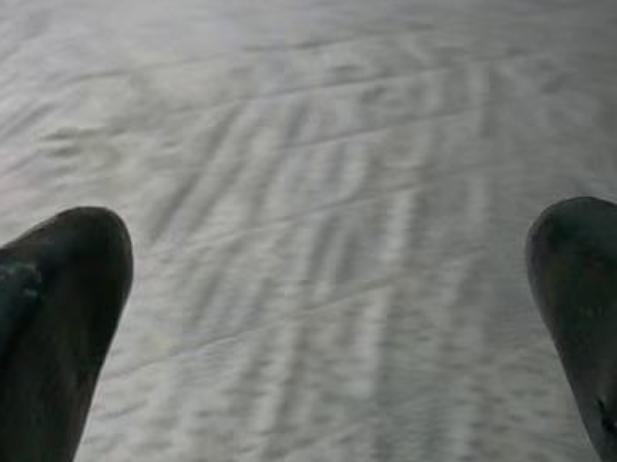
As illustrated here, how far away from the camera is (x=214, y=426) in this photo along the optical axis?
0.441m

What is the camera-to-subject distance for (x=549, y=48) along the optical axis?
3.019 feet

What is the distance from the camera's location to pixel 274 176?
0.637 metres

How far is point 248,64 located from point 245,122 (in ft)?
0.405

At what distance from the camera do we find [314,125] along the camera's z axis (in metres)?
0.709

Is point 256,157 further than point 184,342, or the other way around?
point 256,157

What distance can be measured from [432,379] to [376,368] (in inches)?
1.68

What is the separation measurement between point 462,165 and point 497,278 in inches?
6.24

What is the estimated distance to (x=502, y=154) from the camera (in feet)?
2.355

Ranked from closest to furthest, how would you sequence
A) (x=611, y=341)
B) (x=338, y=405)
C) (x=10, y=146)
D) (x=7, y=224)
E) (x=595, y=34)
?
(x=611, y=341) < (x=338, y=405) < (x=7, y=224) < (x=10, y=146) < (x=595, y=34)

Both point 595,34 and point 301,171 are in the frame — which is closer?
point 301,171

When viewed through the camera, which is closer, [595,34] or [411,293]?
[411,293]

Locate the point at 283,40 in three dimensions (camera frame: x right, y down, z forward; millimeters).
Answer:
(-33, -249, 837)

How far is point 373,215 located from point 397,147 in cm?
11.8

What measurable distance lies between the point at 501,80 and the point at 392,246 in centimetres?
36.6

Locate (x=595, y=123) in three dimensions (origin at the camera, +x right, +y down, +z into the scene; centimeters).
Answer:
(34.8, -13.1, 79.4)

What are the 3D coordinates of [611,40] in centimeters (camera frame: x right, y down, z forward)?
(44.9, -28.3, 96.3)

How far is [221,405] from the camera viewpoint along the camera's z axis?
45.2 cm

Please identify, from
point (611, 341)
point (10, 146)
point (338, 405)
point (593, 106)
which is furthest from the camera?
point (593, 106)

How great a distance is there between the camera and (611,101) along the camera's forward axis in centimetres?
83.9

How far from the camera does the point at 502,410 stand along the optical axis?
19.04 inches

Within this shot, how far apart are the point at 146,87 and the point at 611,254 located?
69.7 cm

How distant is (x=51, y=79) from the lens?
0.709 m
